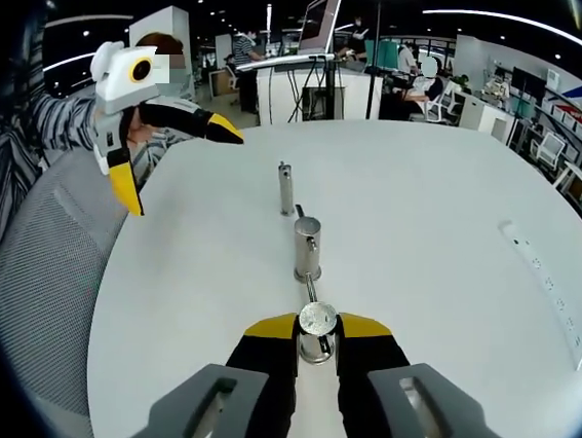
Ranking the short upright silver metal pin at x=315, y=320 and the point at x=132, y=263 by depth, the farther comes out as the point at x=132, y=263.
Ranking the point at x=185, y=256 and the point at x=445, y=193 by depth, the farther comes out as the point at x=445, y=193.
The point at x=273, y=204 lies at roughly 0.28 metres from the camera.
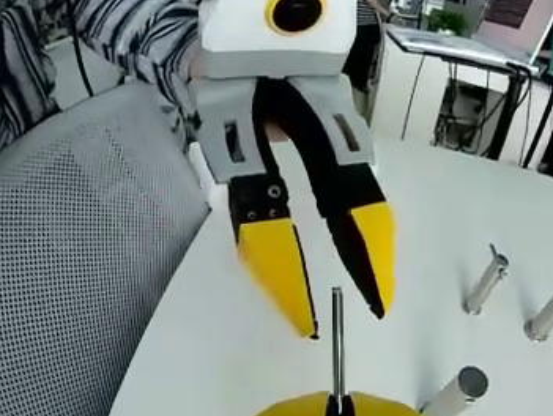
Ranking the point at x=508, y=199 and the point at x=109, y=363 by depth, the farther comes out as the point at x=508, y=199.
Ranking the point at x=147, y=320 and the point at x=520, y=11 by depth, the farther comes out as the point at x=520, y=11.
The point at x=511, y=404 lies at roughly 0.17 metres from the camera.
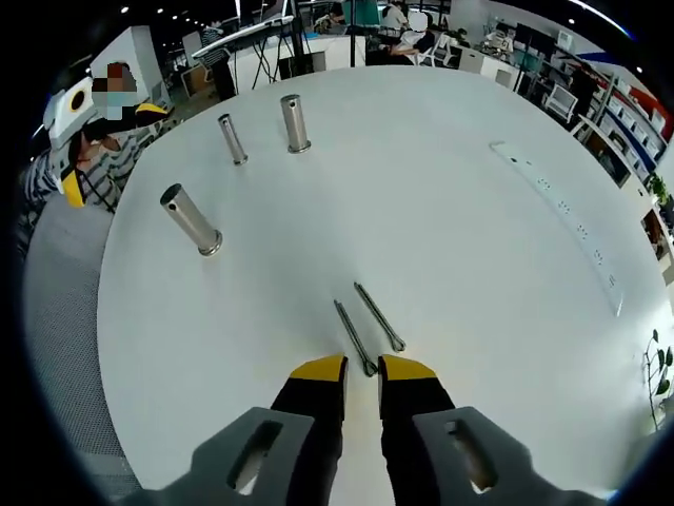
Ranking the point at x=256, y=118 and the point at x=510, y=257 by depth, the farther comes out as the point at x=256, y=118.
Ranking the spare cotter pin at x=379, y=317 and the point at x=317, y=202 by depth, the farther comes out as the point at x=317, y=202.
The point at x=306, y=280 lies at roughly 0.15 metres from the camera.
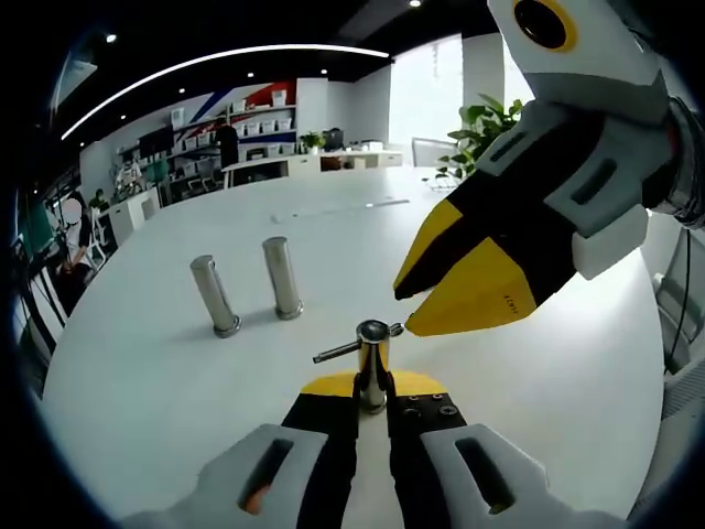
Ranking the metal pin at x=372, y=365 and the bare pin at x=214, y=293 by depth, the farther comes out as the bare pin.
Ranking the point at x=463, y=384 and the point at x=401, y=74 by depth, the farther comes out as the point at x=401, y=74.
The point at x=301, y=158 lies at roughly 2.46 metres from the camera.
